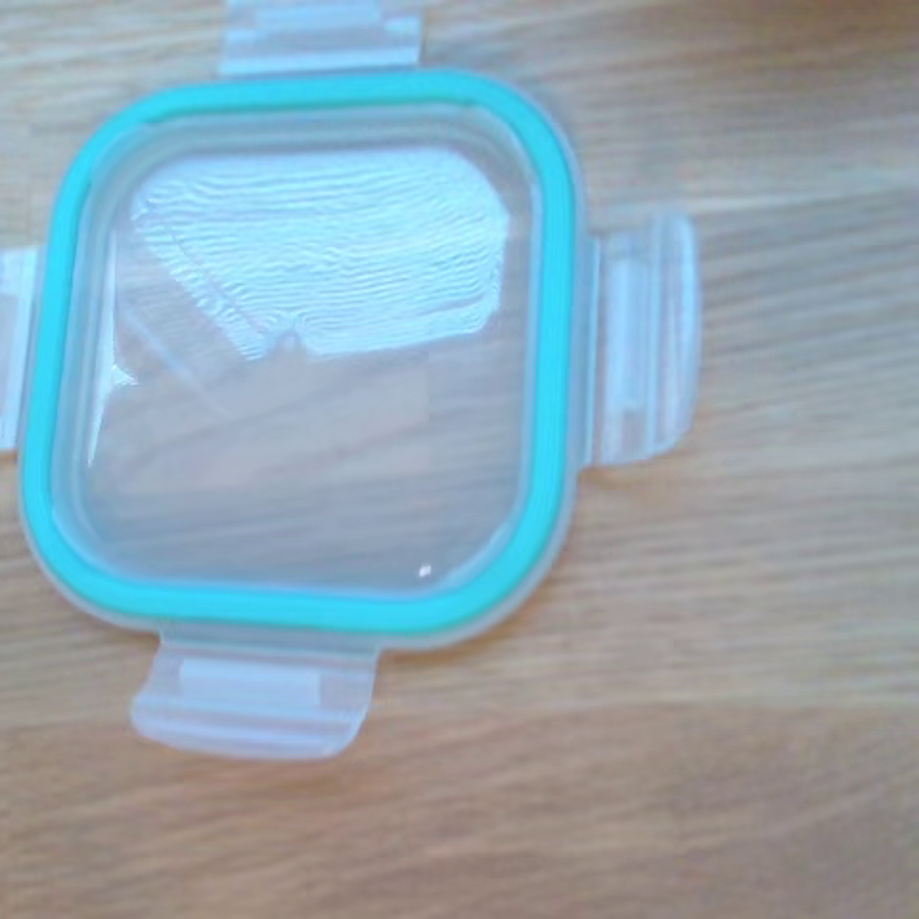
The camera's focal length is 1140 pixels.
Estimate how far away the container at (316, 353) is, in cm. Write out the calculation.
Actual size ≈ 15.1 cm
Edge pixels: (60, 589), (561, 135)
Size in the image = √((561 - 60)² + (589 - 135)²) = 676 px
Depth = focal length × actual size / size in the image = 1140 × 15.1 / 676 = 25.5 cm
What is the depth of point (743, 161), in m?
0.25
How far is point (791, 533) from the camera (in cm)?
23.3
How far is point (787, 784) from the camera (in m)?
0.22
